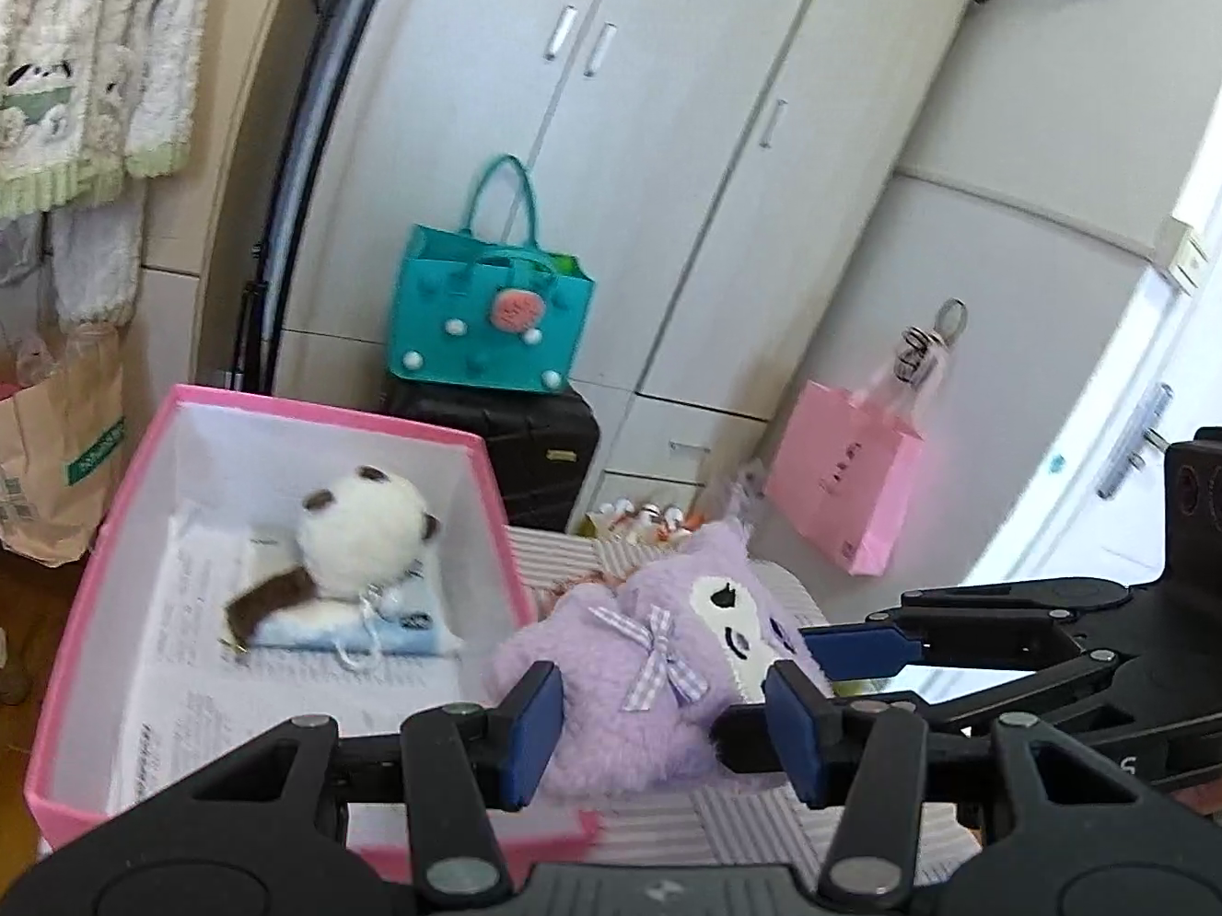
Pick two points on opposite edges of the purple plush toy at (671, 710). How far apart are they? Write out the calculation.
Physical span ≈ 5.7 cm
Endpoints: (605, 588), (710, 782)
Span in pixels = √((710 - 605)² + (782 - 588)²) = 221 px
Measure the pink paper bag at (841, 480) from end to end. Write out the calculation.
Physical span ≈ 29.2 cm
Endpoints: (817, 548), (872, 399)
Span in pixels = √((872 - 817)² + (548 - 399)²) = 159 px
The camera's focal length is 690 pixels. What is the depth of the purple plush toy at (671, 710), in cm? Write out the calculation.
Depth = focal length × physical span / span in pixels = 690 × 5.7 / 221 = 17.8 cm
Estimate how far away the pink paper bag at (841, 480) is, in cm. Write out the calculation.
Depth = focal length × physical span / span in pixels = 690 × 29.2 / 159 = 126.7 cm
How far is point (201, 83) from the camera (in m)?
0.777
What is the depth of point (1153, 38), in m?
0.693
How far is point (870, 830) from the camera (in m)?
0.069
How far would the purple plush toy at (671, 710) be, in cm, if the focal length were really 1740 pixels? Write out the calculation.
Depth = focal length × physical span / span in pixels = 1740 × 5.7 / 221 = 44.9 cm
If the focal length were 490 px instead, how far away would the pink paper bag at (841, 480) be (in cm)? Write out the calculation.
Depth = focal length × physical span / span in pixels = 490 × 29.2 / 159 = 90.0 cm
